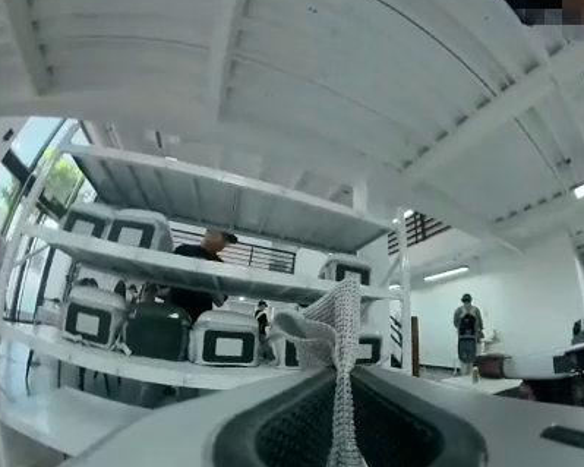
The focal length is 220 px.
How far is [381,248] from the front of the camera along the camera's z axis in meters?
1.64

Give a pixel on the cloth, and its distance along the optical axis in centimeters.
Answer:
(341,420), 8.3 centimeters

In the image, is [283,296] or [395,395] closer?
[395,395]

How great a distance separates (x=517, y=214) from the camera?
2.25 meters

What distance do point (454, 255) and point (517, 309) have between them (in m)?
1.72

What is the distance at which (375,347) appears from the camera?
1070 millimetres

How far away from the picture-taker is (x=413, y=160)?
206.5cm

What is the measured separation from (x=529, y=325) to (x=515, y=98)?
3.95 m

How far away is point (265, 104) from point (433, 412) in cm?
215.2

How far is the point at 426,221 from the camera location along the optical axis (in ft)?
13.98

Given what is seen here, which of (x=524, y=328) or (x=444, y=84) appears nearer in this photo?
(x=444, y=84)

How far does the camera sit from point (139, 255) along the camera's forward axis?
0.81 meters

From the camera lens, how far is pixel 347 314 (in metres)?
0.10

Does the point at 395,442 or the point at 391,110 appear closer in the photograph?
the point at 395,442

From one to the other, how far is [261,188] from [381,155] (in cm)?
160.6

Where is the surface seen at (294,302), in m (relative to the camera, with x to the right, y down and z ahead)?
(0.011, 0.488, 1.528)

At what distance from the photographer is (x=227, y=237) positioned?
1732mm

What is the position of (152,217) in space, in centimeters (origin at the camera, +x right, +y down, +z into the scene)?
(-68.7, -8.9, 104.9)
